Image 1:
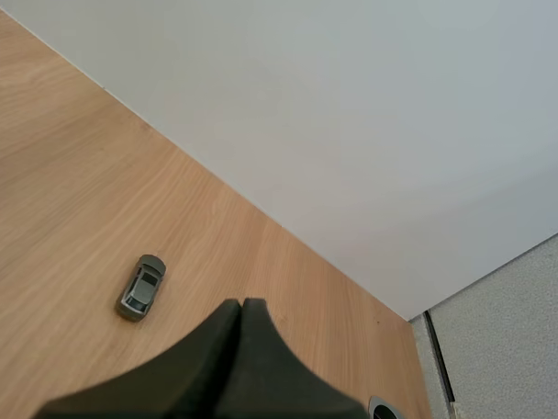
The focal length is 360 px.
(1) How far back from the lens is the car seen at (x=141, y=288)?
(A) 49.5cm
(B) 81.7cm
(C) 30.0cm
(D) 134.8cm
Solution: C
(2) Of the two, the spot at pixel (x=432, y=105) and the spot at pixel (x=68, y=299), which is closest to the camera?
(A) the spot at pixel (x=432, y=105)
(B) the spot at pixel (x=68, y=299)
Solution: B
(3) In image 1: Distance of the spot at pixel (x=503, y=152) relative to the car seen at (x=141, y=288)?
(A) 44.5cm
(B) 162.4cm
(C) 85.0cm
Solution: A
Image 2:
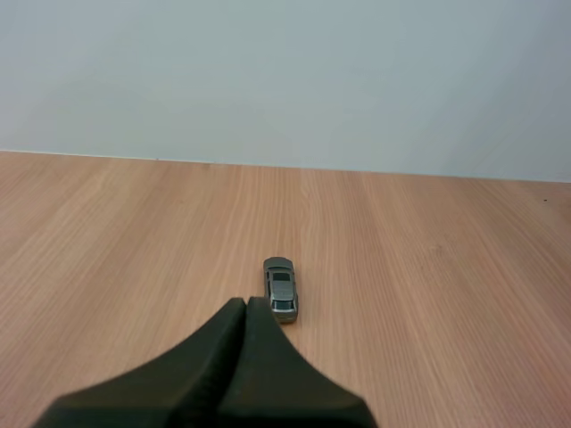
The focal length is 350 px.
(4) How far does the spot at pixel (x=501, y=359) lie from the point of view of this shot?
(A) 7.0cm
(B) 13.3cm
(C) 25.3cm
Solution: C
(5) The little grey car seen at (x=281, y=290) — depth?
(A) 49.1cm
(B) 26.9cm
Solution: B
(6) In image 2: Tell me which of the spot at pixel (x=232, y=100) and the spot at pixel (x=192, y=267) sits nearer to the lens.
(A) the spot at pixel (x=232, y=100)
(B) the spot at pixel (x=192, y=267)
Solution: B
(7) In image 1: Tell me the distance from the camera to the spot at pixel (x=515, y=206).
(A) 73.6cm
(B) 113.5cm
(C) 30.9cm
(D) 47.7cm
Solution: D
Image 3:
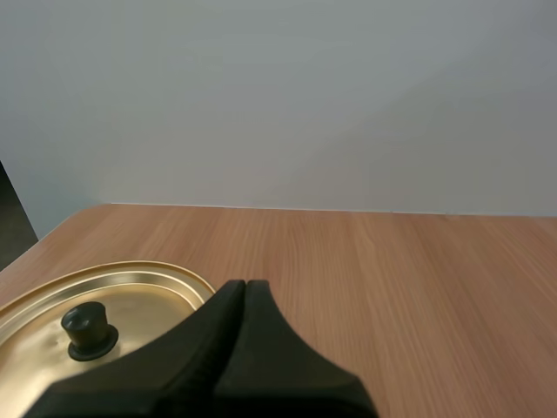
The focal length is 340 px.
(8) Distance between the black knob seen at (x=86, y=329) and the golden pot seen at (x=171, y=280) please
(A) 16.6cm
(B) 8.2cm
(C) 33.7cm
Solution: B
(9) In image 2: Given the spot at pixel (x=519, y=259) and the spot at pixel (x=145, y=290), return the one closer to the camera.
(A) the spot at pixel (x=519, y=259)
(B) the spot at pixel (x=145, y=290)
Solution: B
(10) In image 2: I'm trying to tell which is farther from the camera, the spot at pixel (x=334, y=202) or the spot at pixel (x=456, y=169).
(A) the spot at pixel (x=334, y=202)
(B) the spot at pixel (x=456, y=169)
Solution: B
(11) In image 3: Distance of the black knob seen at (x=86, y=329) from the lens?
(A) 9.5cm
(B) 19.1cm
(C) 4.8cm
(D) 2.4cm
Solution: B
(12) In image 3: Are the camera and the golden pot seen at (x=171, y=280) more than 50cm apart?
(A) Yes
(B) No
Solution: B
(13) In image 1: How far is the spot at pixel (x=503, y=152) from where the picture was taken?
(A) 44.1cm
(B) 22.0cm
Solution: A
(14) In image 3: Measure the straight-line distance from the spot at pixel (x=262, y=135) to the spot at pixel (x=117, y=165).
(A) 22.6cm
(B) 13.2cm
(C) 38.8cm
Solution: A
